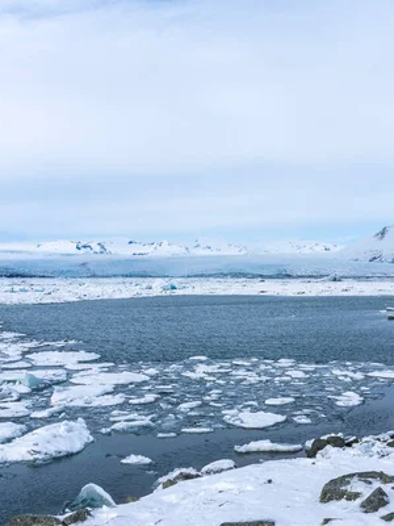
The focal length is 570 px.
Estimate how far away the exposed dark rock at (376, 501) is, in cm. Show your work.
Edges: (362, 511), (385, 492)
Actual size ~ 29.9 cm
Size in pixels = sqrt((385 - 362)**2 + (511 - 492)**2) = 30 px
Depth = focal length * actual size / size in pixels = 570 * 29.9 / 30 = 568.1 cm
